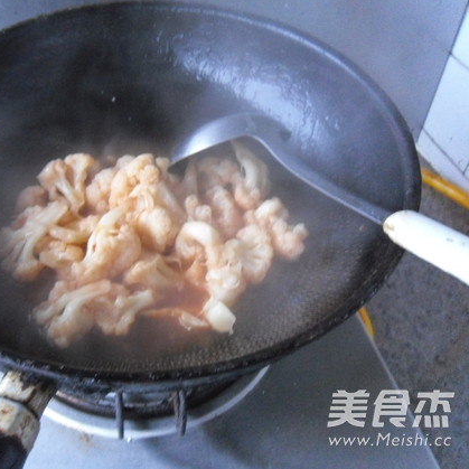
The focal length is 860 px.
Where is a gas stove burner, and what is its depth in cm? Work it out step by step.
Pixel: (147, 409)
Edges: (44, 415), (259, 382)
Size in pixels = sqrt((259 - 44)^2 + (415 - 382)^2) = 218 px
Real size: about 14.5 cm
Depth = focal length * real size / size in pixels = 860 * 14.5 / 218 = 57.2 cm
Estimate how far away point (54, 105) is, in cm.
66.3
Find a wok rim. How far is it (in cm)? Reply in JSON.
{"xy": [139, 376], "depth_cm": 45.2}
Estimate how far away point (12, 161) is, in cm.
65.0
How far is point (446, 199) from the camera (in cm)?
78.7
